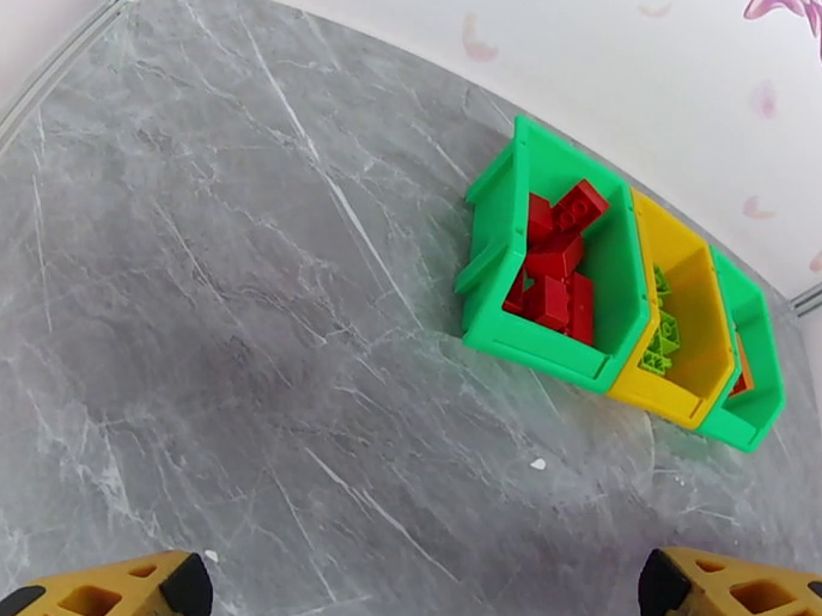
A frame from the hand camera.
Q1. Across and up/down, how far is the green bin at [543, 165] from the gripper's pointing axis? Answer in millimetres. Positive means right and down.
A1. +94, -33

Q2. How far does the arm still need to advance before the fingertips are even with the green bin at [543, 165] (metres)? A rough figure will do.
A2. 0.35

